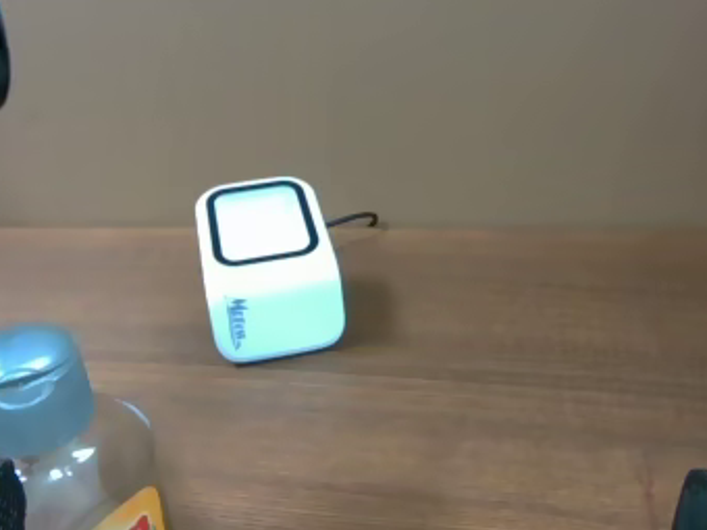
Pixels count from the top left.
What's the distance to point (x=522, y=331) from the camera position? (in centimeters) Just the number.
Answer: 46.4
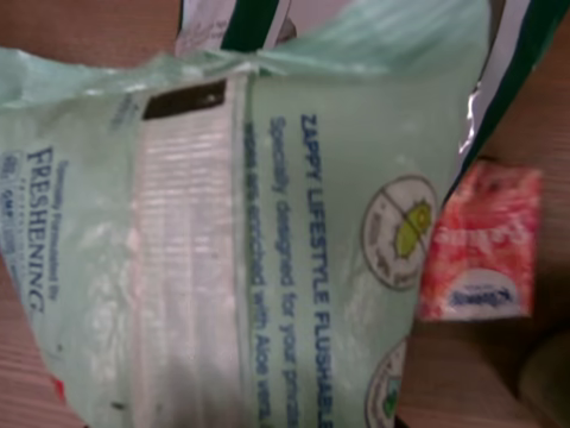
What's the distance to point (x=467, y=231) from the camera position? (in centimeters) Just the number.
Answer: 18.3
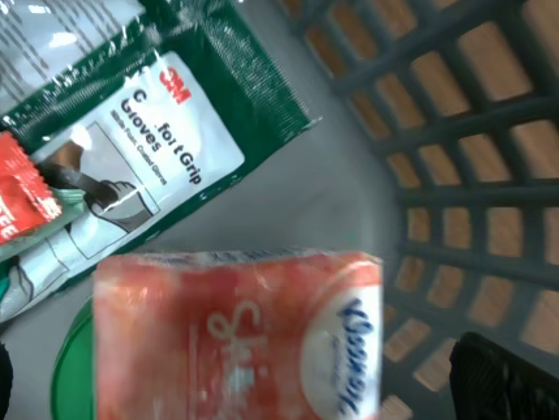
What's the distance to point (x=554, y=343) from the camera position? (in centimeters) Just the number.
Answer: 14.3
